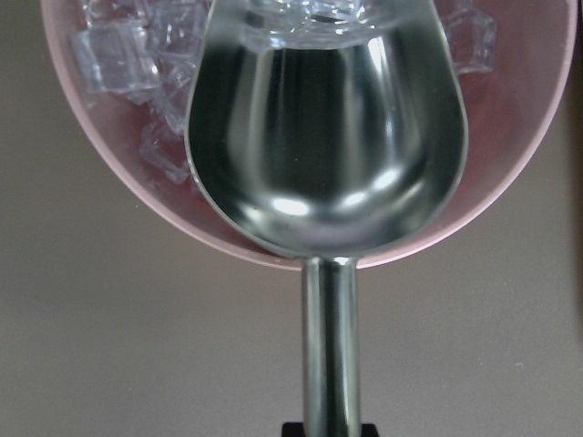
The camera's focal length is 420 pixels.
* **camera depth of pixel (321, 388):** 0.103 metres
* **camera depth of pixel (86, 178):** 0.232 metres
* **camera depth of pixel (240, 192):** 0.139 metres
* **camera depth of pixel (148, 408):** 0.238 metres
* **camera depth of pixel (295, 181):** 0.139 metres
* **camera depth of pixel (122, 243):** 0.235 metres
